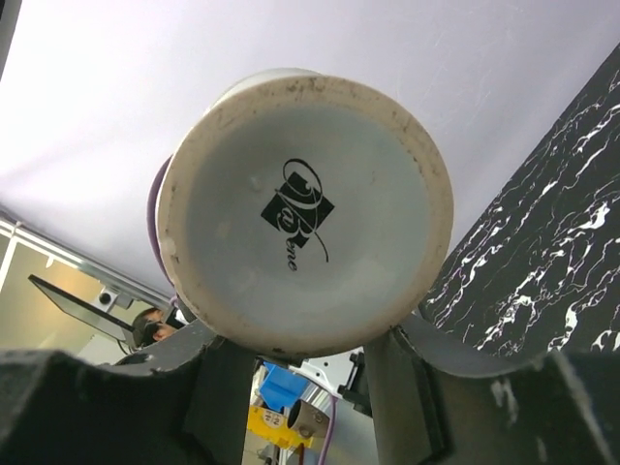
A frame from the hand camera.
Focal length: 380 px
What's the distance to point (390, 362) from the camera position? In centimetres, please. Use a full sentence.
Relative to the camera, point (390, 362) sits at a depth of 8.0 cm.
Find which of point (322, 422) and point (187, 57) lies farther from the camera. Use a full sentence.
Of point (322, 422) and point (187, 57), the one with the larger depth is point (322, 422).
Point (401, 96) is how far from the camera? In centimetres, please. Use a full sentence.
From the lens, point (401, 96) is about 69.3 cm away.
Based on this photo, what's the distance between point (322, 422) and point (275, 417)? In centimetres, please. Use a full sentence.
Going straight from point (322, 422) to point (275, 417) covers 12.7 cm.
